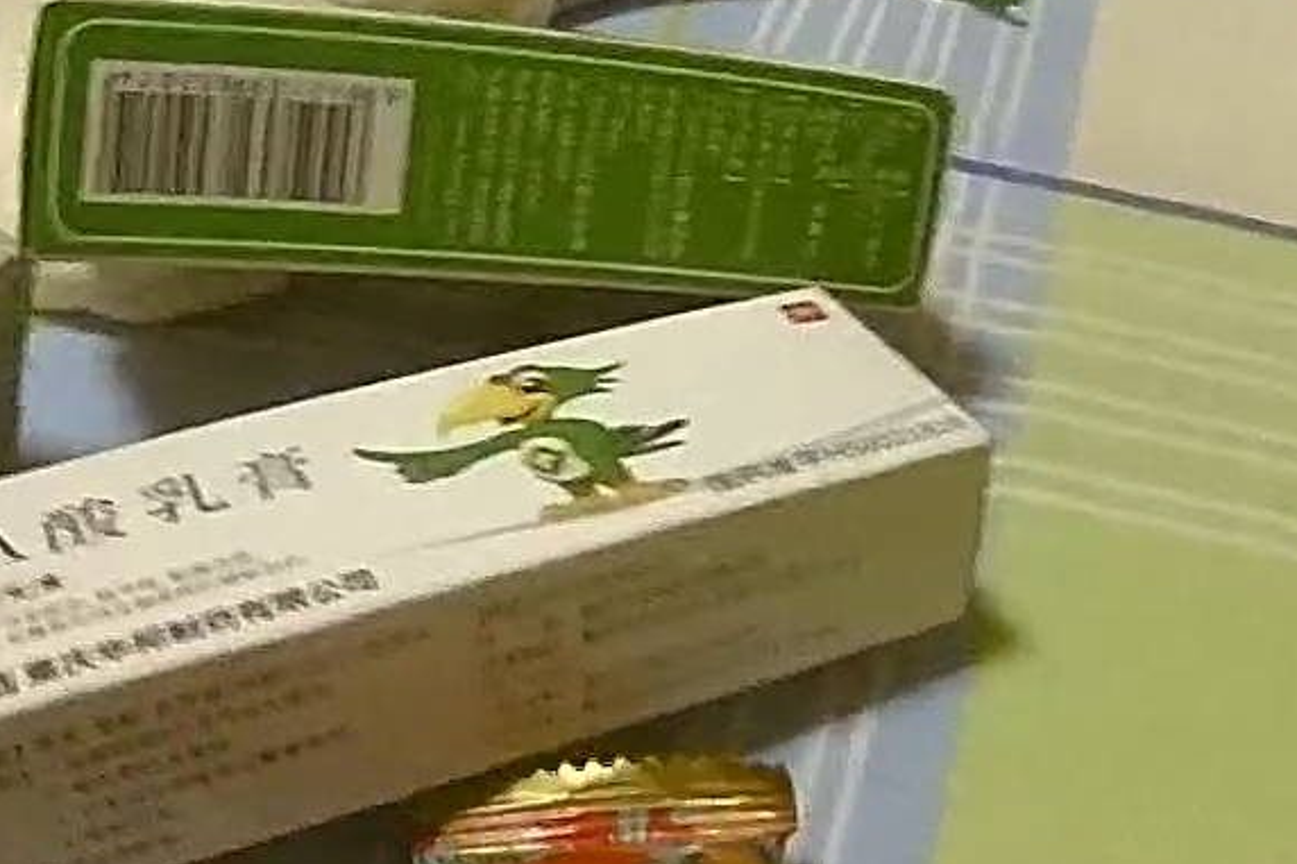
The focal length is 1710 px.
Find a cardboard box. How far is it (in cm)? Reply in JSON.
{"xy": [157, 654], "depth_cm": 15.7}
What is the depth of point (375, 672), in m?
0.167
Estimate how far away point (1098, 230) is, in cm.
26.4
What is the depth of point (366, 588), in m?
0.164
